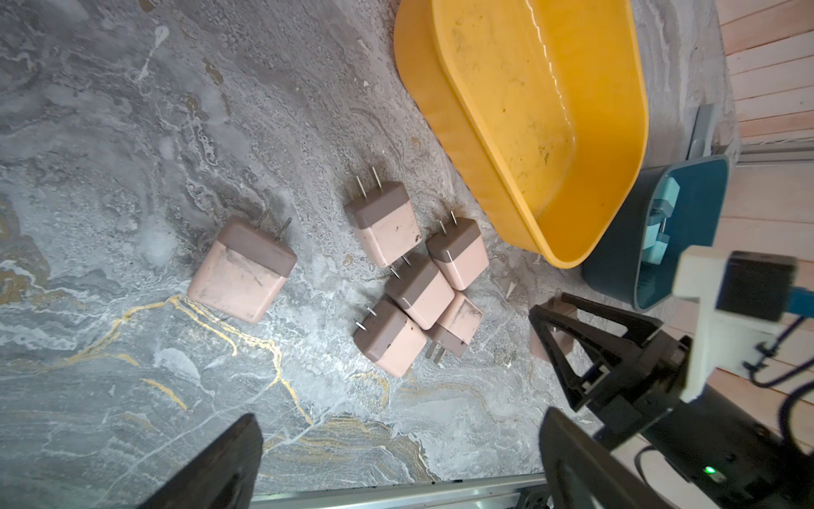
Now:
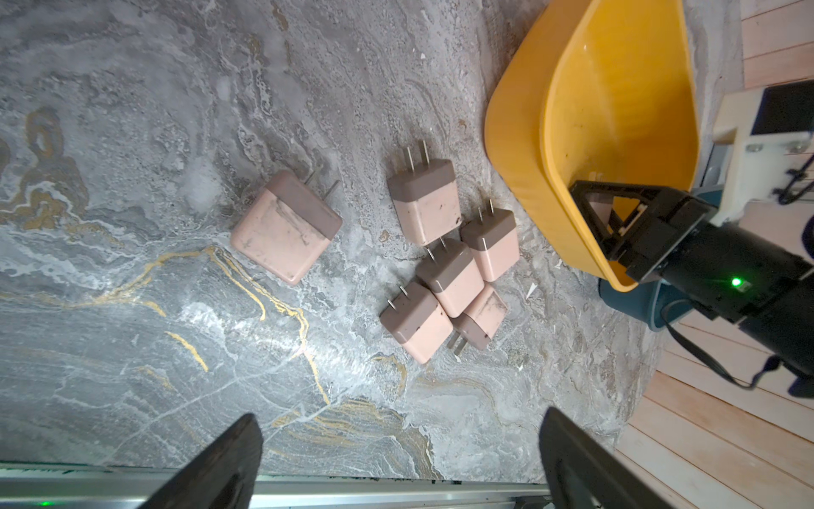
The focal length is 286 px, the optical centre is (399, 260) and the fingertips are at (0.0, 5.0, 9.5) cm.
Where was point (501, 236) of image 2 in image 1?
[465, 245]
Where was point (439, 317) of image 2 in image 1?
[409, 332]
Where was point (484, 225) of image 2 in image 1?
[448, 237]
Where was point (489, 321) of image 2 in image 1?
[464, 328]
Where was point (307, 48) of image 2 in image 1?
[245, 97]
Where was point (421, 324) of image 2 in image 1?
[391, 341]
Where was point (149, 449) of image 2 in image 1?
[139, 487]
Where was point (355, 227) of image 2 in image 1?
[317, 257]
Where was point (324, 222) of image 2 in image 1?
[277, 261]
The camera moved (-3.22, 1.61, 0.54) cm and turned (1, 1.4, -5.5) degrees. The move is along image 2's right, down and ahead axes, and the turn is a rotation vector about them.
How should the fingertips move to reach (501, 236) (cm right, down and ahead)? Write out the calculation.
Match in image 1: (465, 245)
Lens distortion: small
Without the rotation = (465, 245) rotated by (-1, -1.4, 5.5) degrees = (459, 256)
Parallax in x = 459 - 501 = -42 px
Pixels from centre = 459 - 399 = 60 px
Depth = (focal length * move right - pixels from centre * move ahead) / parallax = (286 * (-3.22) - 60 * 0.54) / (-42) = (-920.92 - 32.4) / (-42) = -953.32 / (-42) = 22.7 cm
Right of the camera = (x - centre x) * depth / focal length = (501 - 399) * 22.7 / 286 = 8.1 cm
Down from the camera = (y - centre y) * depth / focal length = (236 - 260) * 22.7 / 286 = -1.9 cm
Offset = (right, down, depth) - fingertips = (8.1, -1.9, 22.7) - (0.0, 5.0, 9.5) = (8.1, -6.9, 13.2) cm
Would the fingertips close on that exact spot? no
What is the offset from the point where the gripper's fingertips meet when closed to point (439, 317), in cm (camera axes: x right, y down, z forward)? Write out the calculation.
Match in image 1: (409, 332)
Lens distortion: small
Without the rotation = (409, 332) rotated by (-1, -1.4, 5.5) degrees = (395, 338)
Parallax in x = 395 - 439 = -44 px
Pixels from centre = 395 - 399 = -4 px
Depth = (focal length * move right - pixels from centre * move ahead) / parallax = (286 * (-3.22) - (-4) * 0.54) / (-44) = (-920.92 - (-2.16)) / (-44) = -918.76 / (-44) = 20.9 cm
Right of the camera: about 2.9 cm
Down from the camera: about 3.9 cm
Offset = (right, down, depth) - fingertips = (2.9, 3.9, 20.9) - (0.0, 5.0, 9.5) = (2.9, -1.1, 11.4) cm
Would the fingertips close on that exact spot? no
